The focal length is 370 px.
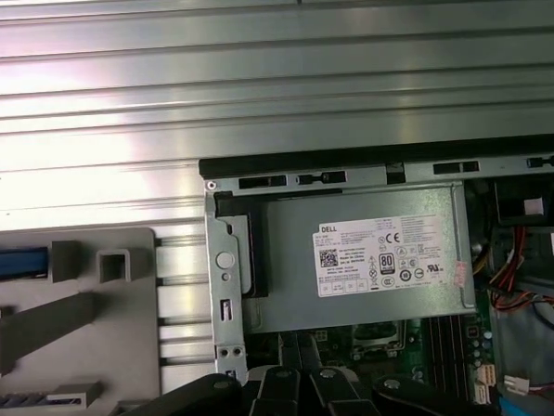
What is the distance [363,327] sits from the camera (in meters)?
0.344

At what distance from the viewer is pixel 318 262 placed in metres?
0.215

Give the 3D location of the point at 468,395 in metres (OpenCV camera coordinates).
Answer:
(0.183, 0.179, 0.348)

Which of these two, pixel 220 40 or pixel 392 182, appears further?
pixel 220 40

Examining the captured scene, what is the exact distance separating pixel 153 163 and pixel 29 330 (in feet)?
0.602

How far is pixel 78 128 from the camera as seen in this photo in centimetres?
37.3

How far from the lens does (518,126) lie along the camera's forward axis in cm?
38.9

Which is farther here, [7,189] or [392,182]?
[7,189]

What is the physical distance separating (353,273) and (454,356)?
21.0cm

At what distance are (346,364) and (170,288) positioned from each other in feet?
0.614

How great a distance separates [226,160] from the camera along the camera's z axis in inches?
8.10

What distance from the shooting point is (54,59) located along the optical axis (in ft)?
1.236

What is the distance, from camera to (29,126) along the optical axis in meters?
0.372

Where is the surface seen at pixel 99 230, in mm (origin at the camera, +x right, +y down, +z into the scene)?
(-177, 23, 364)

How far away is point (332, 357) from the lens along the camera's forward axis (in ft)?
1.140

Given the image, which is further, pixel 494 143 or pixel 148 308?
pixel 148 308

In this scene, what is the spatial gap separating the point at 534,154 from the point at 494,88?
21.8 centimetres

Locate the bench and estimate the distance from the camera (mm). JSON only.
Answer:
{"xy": [256, 73], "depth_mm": 382}
